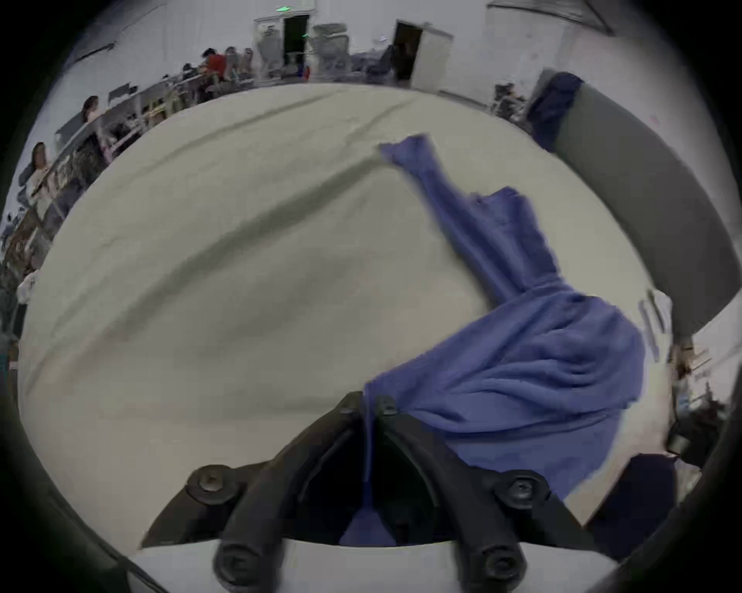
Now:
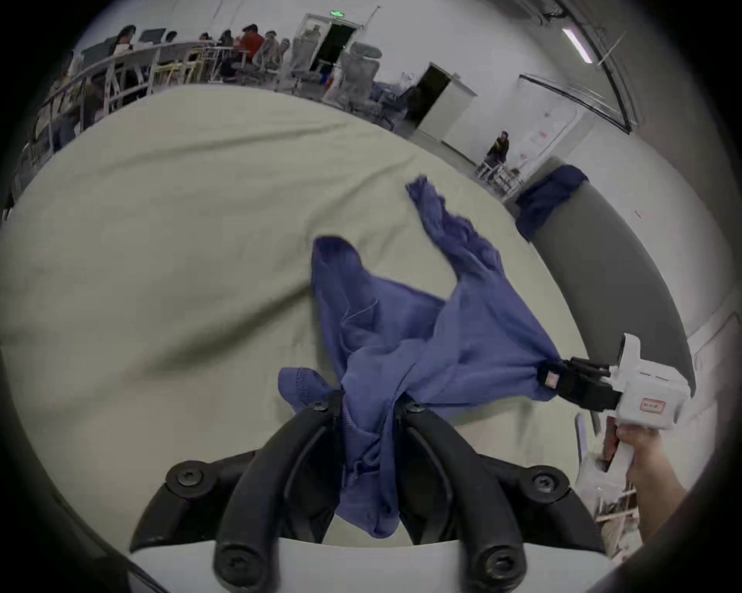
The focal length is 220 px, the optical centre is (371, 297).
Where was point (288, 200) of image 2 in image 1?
[324, 139]
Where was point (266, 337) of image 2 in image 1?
[339, 206]
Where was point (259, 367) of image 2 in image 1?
[338, 223]
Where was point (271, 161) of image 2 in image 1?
[297, 124]
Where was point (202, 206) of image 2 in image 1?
[257, 156]
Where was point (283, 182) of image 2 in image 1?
[314, 131]
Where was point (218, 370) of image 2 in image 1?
[304, 230]
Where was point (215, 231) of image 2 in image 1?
[274, 164]
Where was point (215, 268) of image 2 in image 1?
[285, 180]
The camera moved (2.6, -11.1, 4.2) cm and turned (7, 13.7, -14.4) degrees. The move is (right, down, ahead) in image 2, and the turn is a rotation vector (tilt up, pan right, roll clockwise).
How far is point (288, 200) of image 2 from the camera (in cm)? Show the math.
In image 1: (324, 139)
Lens distortion: too large to triangulate
Estimated depth ≈ 25.8 cm
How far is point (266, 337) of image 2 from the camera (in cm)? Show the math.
In image 1: (339, 206)
Lens distortion: too large to triangulate
Estimated depth ≈ 16.5 cm
